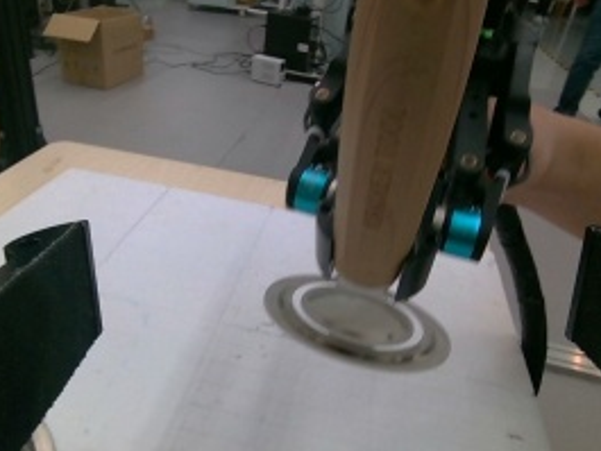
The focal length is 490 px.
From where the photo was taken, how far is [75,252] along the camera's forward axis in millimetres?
85

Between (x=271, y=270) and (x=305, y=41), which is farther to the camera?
(x=305, y=41)

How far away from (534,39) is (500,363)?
28.1cm

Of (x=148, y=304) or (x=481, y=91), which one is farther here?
(x=148, y=304)

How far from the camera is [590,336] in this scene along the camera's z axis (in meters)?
0.090

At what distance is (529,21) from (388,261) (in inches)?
5.62

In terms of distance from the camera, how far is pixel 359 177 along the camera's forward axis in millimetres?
118

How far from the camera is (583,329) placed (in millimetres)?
92

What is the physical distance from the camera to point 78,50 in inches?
100.54

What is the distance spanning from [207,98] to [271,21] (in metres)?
0.719

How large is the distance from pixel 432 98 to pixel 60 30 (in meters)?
2.891

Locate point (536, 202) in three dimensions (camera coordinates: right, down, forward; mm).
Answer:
(136, -13, 287)

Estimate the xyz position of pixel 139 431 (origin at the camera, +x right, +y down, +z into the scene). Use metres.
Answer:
(-0.102, 0.130, 0.308)

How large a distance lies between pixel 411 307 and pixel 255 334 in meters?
0.147

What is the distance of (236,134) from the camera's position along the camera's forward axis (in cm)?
230.5

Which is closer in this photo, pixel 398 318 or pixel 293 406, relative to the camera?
pixel 293 406

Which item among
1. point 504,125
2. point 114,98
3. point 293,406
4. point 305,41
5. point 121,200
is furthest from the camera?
point 305,41

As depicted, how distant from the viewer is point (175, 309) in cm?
40.5

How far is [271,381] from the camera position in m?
0.356

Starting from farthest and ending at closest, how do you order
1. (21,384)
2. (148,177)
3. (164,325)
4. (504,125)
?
(148,177) → (164,325) → (504,125) → (21,384)

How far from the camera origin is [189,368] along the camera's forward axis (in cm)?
35.6

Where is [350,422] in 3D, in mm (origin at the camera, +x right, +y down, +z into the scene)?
(33, 133, 336)

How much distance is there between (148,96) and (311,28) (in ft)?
3.554
